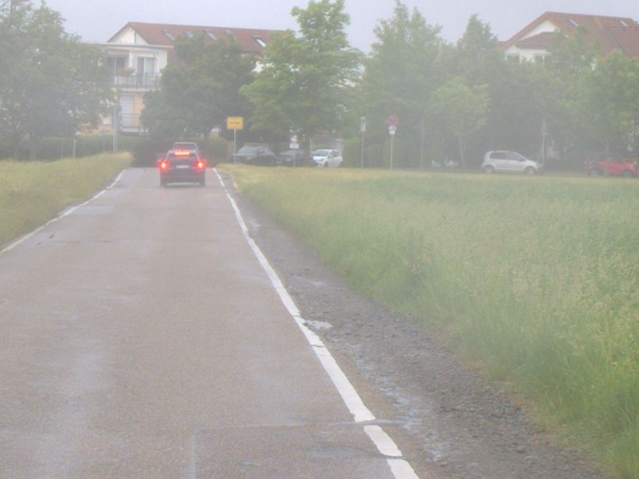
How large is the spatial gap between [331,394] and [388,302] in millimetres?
10967

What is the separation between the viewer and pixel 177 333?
2136cm

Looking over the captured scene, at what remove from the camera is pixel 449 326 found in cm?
2284

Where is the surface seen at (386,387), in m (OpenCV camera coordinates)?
(0.47, 1.04, 17.46)

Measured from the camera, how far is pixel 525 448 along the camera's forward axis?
46.2ft

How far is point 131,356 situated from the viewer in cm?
1890

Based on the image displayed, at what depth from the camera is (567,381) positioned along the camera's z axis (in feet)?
53.0

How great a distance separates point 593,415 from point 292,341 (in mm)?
6682

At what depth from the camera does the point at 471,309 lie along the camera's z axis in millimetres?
22148

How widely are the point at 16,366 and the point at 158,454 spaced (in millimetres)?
5296

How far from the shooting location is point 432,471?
12910mm

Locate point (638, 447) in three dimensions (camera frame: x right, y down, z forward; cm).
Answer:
(165, 107, 1288)

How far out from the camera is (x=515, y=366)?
18.0 meters

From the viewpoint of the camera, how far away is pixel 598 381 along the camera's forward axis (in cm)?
1528

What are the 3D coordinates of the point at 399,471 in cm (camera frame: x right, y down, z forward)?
(41, 118, 1267)

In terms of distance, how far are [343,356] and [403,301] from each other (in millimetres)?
6610

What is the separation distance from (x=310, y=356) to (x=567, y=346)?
3472mm

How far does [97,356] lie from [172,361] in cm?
58
